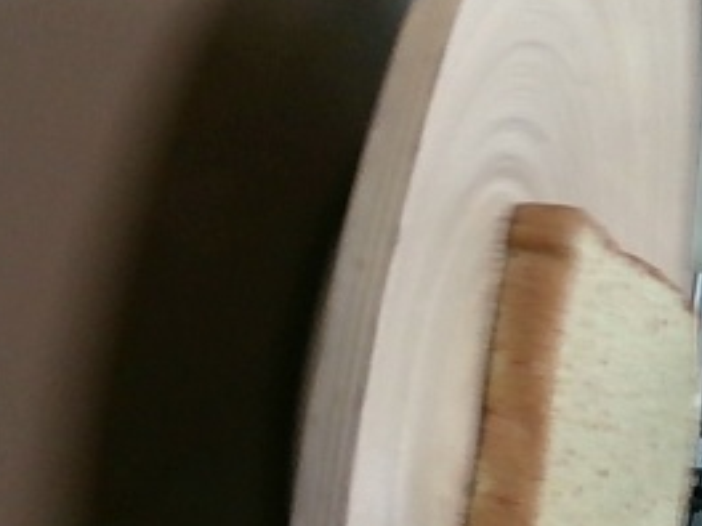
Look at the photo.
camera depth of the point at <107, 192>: 0.144 m
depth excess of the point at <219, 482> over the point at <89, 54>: 0.042 m
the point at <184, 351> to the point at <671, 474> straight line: 0.153 m
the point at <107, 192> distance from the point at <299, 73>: 0.062 m
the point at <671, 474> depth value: 0.264 m
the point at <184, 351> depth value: 0.166 m
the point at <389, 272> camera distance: 0.121 m
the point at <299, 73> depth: 0.195 m
